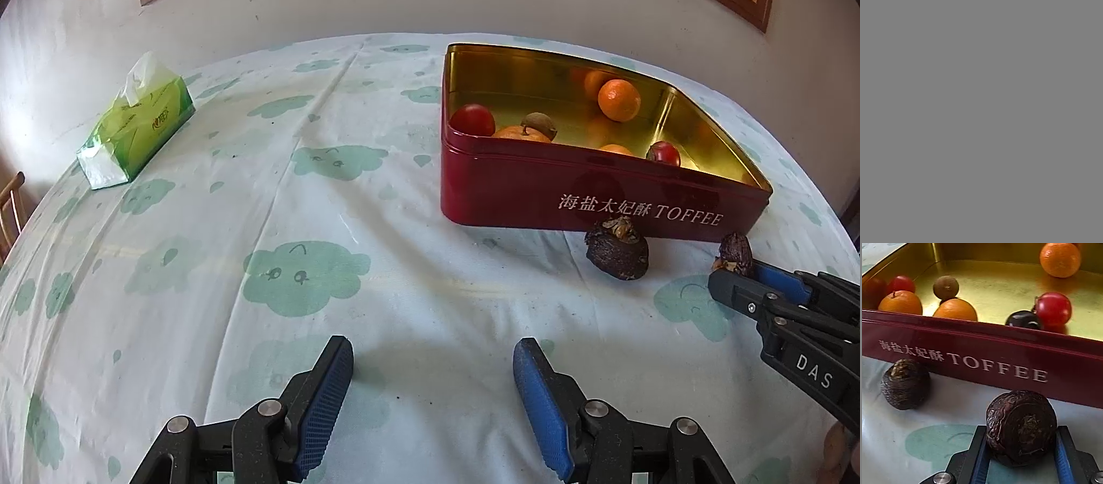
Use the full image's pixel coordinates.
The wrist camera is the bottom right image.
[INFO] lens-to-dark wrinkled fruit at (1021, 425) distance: 10.4 cm
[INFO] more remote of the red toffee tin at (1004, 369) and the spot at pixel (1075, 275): the spot at pixel (1075, 275)
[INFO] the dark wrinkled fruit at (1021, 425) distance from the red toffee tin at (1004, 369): 4.0 cm
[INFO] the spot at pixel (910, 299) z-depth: 18.8 cm
